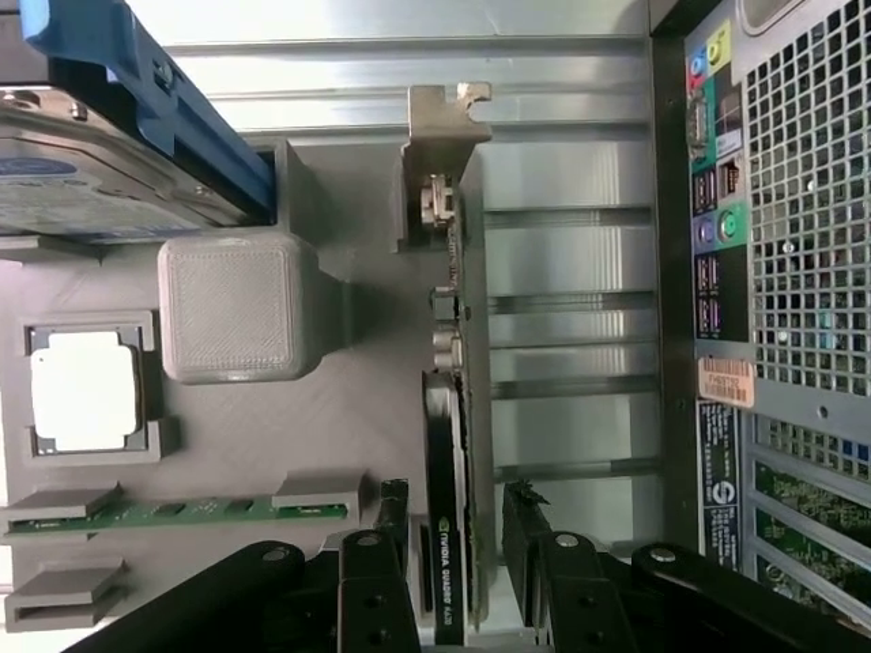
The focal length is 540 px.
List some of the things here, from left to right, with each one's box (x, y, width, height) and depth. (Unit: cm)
1. hard drive: [0, 0, 275, 242]; 10.8 cm
2. green RAM stick: [7, 497, 340, 39]; 22.2 cm
3. gray plastic cube: [158, 230, 185, 155]; 9.9 cm

